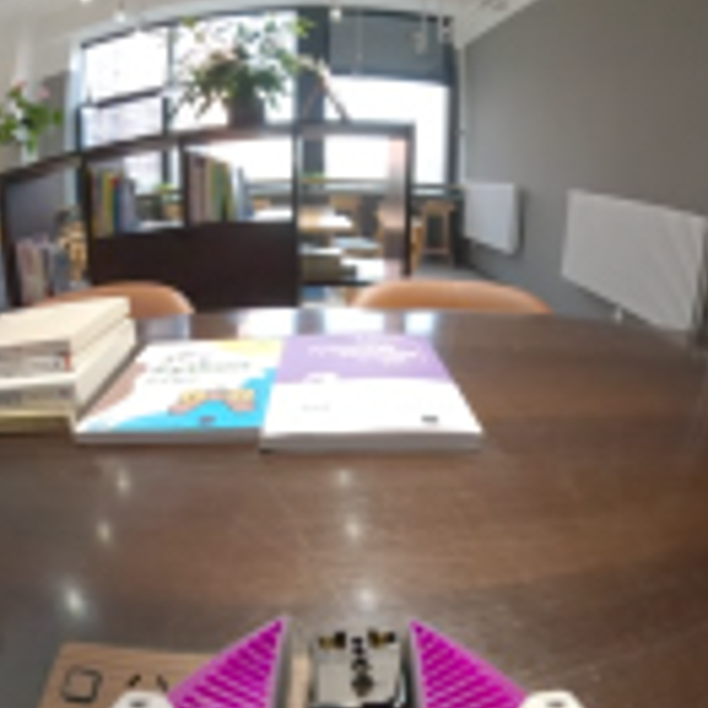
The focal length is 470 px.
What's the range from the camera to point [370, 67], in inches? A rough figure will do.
217 in
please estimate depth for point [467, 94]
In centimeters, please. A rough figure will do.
533 cm
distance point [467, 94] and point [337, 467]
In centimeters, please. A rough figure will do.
626 cm
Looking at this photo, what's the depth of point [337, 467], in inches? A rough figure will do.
15 in
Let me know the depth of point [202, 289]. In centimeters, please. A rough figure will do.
163 cm
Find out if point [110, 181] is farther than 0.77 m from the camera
yes
